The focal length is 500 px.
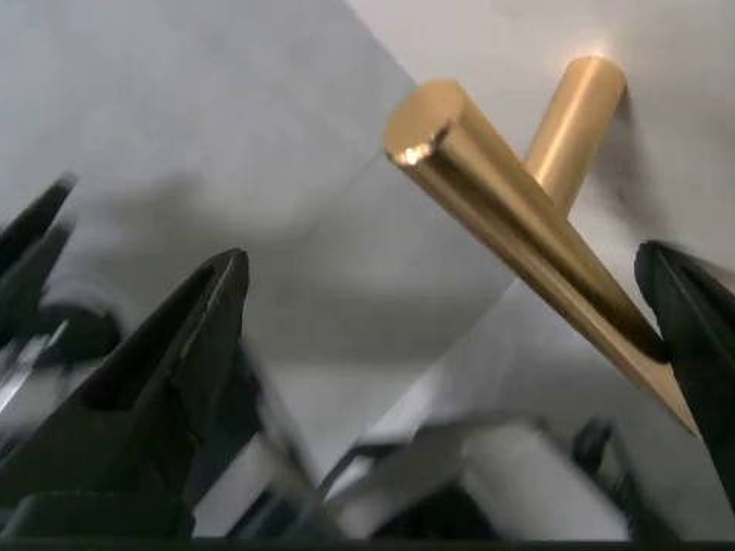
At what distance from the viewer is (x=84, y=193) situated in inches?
22.43

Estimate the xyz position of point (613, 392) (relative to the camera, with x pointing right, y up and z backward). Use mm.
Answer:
(362, -172, -708)

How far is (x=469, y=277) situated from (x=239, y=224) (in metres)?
0.367

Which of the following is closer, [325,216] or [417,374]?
[325,216]

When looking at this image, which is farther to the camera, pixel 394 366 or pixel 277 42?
pixel 394 366

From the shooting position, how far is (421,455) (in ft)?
2.446

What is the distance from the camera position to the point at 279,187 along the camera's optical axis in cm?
61.0

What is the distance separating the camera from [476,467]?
695 mm

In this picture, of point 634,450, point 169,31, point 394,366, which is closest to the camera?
point 169,31

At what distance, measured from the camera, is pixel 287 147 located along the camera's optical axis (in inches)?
22.38

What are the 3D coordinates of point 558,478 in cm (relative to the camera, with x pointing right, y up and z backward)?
(25.2, -26.7, -64.0)

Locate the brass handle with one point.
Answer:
(532, 262)

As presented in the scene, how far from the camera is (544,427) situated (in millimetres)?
686

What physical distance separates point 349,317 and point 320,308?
55mm

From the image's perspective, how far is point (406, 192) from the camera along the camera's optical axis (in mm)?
666

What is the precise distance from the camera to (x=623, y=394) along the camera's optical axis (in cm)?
69.4

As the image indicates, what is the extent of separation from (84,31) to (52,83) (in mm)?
67

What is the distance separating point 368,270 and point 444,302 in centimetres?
15.9
